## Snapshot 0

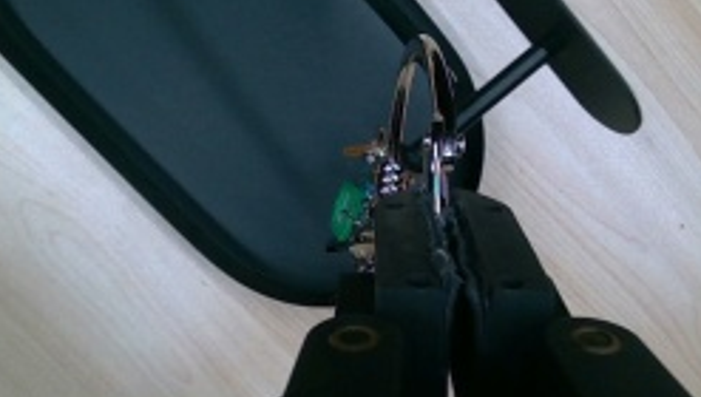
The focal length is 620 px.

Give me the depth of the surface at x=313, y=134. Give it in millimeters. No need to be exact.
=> 323 millimetres
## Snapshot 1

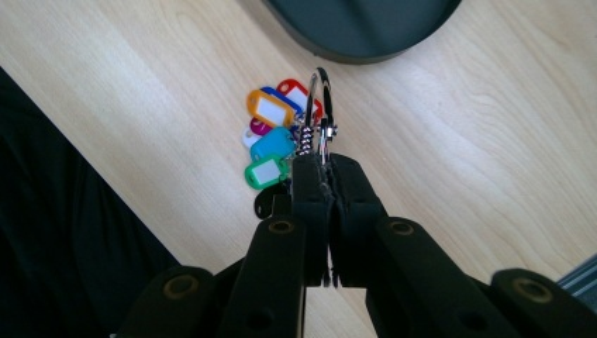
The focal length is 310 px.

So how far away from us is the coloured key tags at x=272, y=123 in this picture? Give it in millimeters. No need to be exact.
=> 240 millimetres
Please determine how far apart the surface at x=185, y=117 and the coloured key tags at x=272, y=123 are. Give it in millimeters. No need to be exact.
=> 74 millimetres
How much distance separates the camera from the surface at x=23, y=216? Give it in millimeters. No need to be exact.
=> 278 millimetres
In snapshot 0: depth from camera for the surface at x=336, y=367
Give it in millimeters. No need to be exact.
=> 69 millimetres
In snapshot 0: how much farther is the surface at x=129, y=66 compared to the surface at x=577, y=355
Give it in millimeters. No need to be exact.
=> 250 millimetres
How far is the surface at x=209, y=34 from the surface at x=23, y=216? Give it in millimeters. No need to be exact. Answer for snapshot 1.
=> 238 millimetres
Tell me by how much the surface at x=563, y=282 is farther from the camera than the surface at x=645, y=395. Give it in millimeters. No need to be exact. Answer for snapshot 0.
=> 268 millimetres
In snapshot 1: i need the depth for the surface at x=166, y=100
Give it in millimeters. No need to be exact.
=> 250 millimetres
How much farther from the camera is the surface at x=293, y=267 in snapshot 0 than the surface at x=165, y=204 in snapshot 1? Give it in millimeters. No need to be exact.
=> 66 millimetres
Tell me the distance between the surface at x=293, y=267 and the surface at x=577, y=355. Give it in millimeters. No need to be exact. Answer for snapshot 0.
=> 264 millimetres
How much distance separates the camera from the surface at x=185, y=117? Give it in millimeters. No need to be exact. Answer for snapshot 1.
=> 252 millimetres
